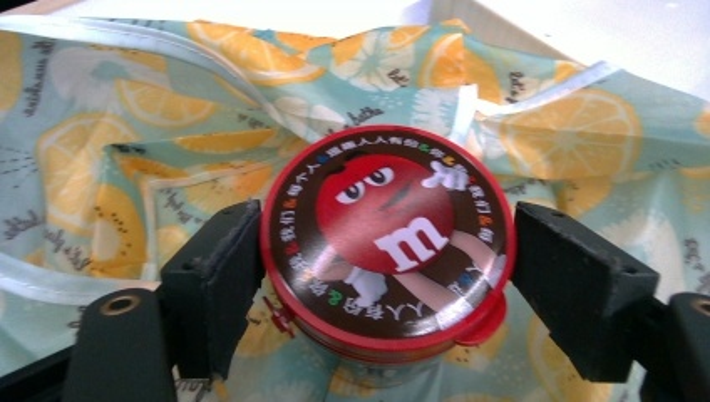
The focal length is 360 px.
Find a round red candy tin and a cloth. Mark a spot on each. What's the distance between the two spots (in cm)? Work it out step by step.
Round red candy tin: pixel (387, 238), depth ≈ 7.5 cm
Cloth: pixel (161, 113), depth ≈ 17.7 cm
Difference across the image ≈ 11.3 cm
Depth difference = 17.7 - 7.5 = 10.2 cm
Total distance = sqrt(difference across the image^2 + depth difference^2) = sqrt(11.3^2 + 10.2^2) = 15.2 cm
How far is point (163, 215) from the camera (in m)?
0.176
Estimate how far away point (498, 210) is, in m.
0.080
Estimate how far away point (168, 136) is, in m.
0.181
